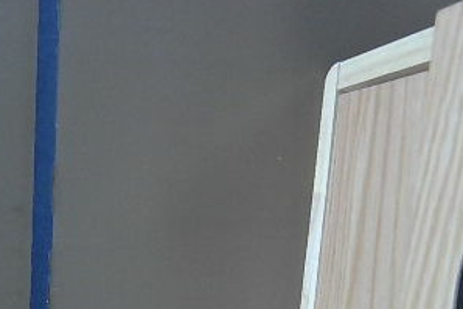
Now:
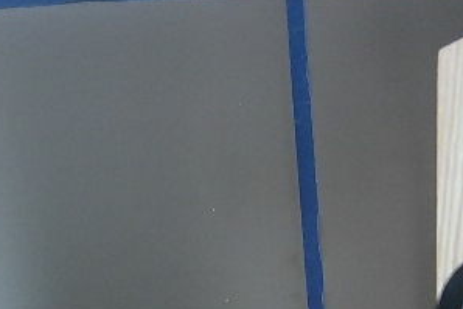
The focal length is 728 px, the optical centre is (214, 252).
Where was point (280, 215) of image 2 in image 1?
[9, 157]
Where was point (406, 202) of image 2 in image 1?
[154, 164]
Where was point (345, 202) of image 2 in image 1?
[86, 154]
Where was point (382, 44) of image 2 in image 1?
out of view
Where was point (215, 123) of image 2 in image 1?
out of view
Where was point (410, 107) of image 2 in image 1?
[170, 63]
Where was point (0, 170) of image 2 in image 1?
out of view
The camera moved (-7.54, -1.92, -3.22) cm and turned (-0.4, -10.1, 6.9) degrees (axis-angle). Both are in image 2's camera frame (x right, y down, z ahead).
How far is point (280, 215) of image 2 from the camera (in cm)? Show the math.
Same point in image 1: (9, 157)
Lens distortion: small
Corrected for the turn = (9, 157) rotated by (0.4, 10.1, -6.9) degrees = (132, 172)
Parallax in x = 132 - 280 = -148 px
Pixels from centre = 132 - 214 = -82 px
Depth = (focal length × move right - pixels from centre × move ahead) / parallax = (728 × (-7.54) - (-82) × (-3.22)) / (-148) = (-5489.12 - 264.04) / (-148) = -5753.16 / (-148) = 38.9 cm
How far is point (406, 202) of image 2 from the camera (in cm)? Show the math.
Same point in image 1: (154, 164)
Lens distortion: small
Corrected for the turn = (154, 164) rotated by (0.4, 10.1, -6.9) degrees = (272, 159)
Parallax in x = 272 - 406 = -134 px
Pixels from centre = 272 - 214 = 58 px
Depth = (focal length × move right - pixels from centre × move ahead) / parallax = (728 × (-7.54) - 58 × (-3.22)) / (-134) = (-5489.12 - (-186.76)) / (-134) = -5302.36 / (-134) = 39.6 cm
